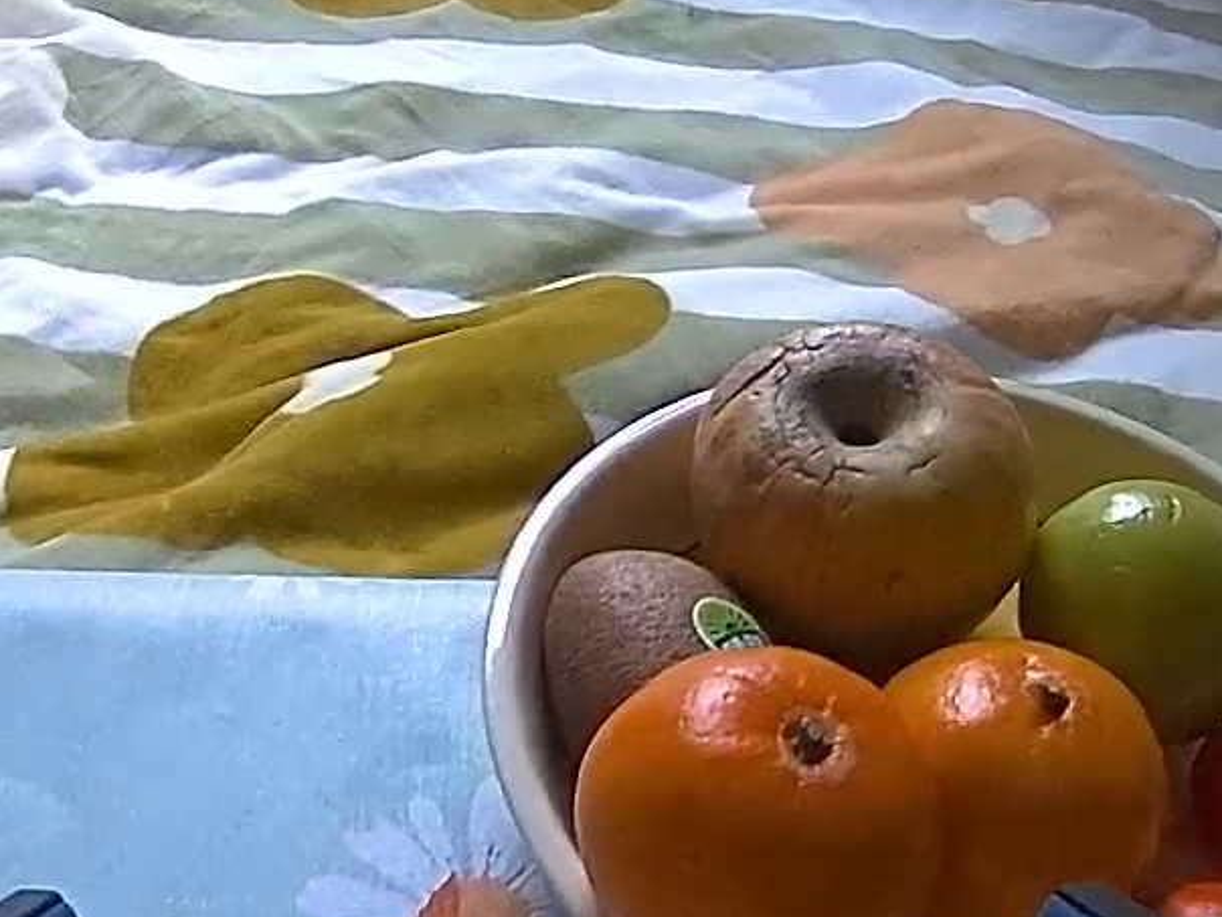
Q: If you extend the line from the wrinkled brown apple at column 856, row 474 through the kiwi beyond the kiwi, does it keep heading left or right horizontally?
A: Left
Q: If something is placed just right of the kiwi in the picture, is it on the side of the kiwi that faces the wrinkled brown apple at column 856, row 474?
A: Yes
